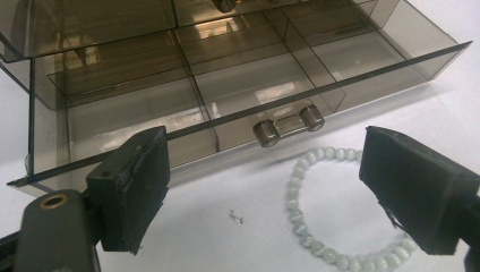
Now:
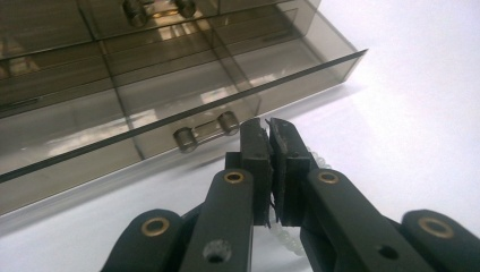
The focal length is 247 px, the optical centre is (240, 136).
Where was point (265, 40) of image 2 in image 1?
[338, 33]
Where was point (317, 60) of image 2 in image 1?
[398, 55]
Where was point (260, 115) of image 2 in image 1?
[341, 111]
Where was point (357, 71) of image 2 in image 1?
[444, 68]
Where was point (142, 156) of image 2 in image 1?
[217, 148]
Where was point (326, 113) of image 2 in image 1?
[412, 113]
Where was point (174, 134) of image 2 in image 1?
[255, 126]
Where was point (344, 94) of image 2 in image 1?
[432, 94]
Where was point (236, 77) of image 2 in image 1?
[309, 71]
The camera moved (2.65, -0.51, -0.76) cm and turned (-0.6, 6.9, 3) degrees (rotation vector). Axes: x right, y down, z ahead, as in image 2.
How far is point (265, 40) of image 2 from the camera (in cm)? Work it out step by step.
In image 1: (338, 33)
Lens distortion: small
With the camera's turn undone = (338, 33) rotated by (0.6, -6.9, -3) degrees = (300, 30)
Disparity in x = 300 - 265 = 35 px
Pixels from centre = 300 - 240 = 60 px
Depth = (focal length * move right - pixels from centre * move ahead) / disparity = (247 * 2.65 - 60 * (-0.76)) / 35 = (654.55 - (-45.6)) / 35 = 700.15 / 35 = 20.0 cm
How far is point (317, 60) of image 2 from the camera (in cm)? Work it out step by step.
In image 1: (398, 55)
Lens distortion: small
With the camera's turn undone = (398, 55) rotated by (0.6, -6.9, -3) degrees = (355, 51)
Disparity in x = 355 - 317 = 38 px
Pixels from centre = 355 - 240 = 115 px
Depth = (focal length * move right - pixels from centre * move ahead) / disparity = (247 * 2.65 - 115 * (-0.76)) / 38 = (654.55 - (-87.4)) / 38 = 741.95 / 38 = 19.5 cm
